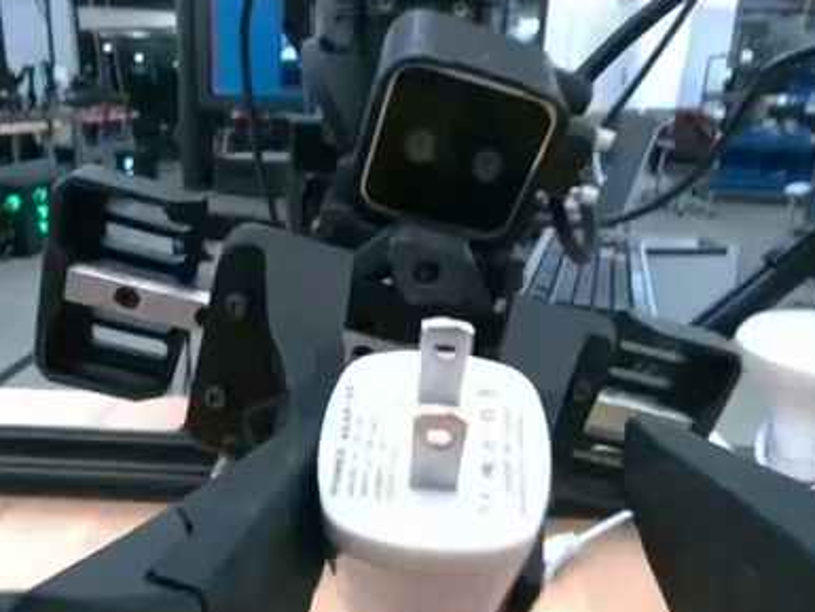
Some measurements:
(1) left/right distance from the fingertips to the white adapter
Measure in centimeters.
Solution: 0.7 to the left
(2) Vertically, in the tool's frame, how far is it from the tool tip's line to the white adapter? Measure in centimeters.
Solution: 1.2 up
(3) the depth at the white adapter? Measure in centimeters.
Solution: 8.7
